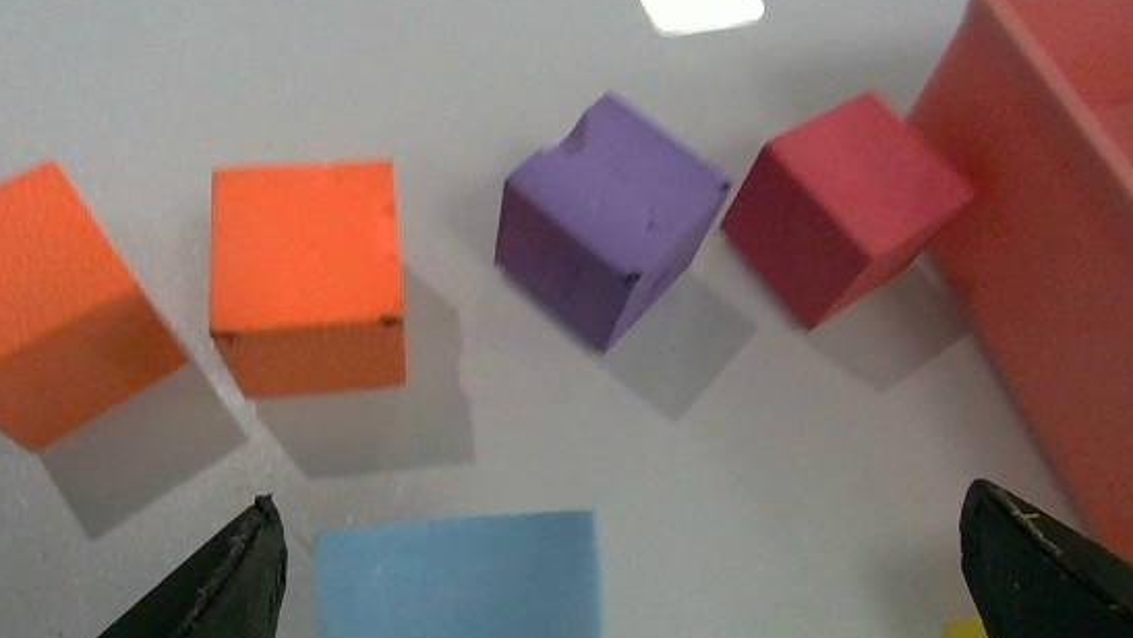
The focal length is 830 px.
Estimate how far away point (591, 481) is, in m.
0.302
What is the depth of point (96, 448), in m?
0.288
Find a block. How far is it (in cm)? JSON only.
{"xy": [32, 324], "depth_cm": 23.8}
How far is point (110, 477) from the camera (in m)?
0.284
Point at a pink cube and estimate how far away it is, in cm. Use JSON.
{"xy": [846, 195], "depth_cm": 29.7}
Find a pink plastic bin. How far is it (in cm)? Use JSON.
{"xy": [1053, 98], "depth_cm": 27.7}
